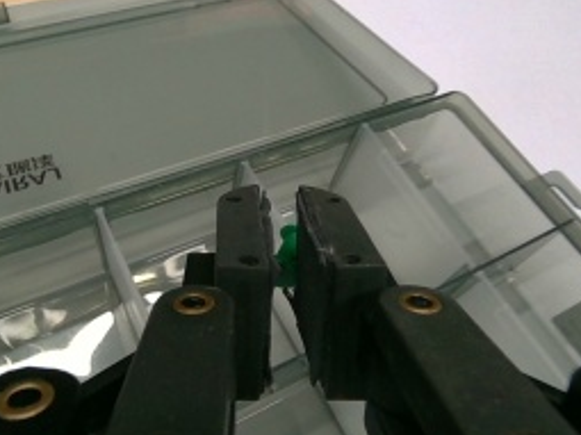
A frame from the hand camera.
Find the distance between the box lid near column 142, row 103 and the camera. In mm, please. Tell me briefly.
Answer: Looking through the camera, the box lid near column 142, row 103 is about 208 mm away.
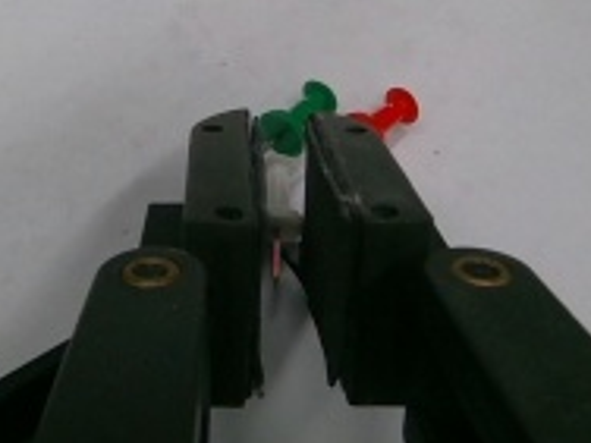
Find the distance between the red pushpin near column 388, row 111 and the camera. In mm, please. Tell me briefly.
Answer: Looking through the camera, the red pushpin near column 388, row 111 is about 125 mm away.
